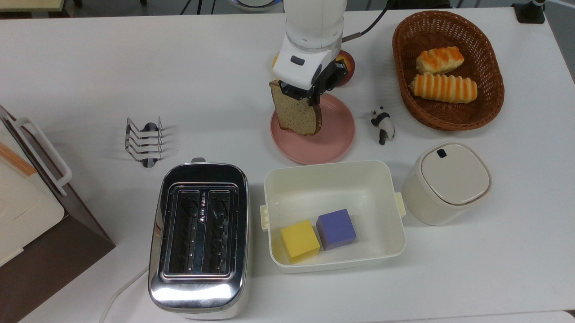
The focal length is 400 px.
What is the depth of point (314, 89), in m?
0.792
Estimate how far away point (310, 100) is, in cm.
79.1
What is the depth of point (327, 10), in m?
0.519
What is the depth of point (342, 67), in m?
0.735
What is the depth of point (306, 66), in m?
0.599
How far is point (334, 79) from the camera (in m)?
0.751
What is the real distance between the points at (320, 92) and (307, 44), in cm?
19.4
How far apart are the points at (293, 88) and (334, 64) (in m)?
0.102
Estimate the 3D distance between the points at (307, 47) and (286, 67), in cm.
4.2
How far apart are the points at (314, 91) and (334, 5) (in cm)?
28.3
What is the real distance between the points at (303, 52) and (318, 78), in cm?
8.6
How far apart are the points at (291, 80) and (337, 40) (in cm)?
8.9
